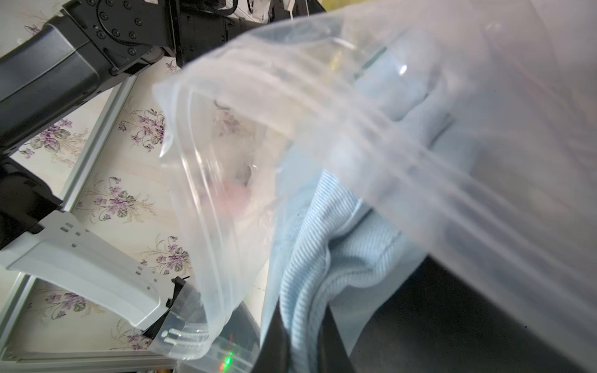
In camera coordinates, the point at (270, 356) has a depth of 6.4 centimetres.
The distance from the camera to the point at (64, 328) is 51.6 centimetres.
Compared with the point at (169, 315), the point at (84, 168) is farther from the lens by 18.5 centimetres.
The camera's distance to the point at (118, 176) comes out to 57.1 centimetres.
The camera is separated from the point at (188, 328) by 34.2 centimetres.
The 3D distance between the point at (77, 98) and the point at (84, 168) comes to 43.3 centimetres.
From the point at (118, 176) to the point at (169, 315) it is 43.5 centimetres.
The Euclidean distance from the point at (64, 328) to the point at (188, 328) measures 45.0 centimetres.
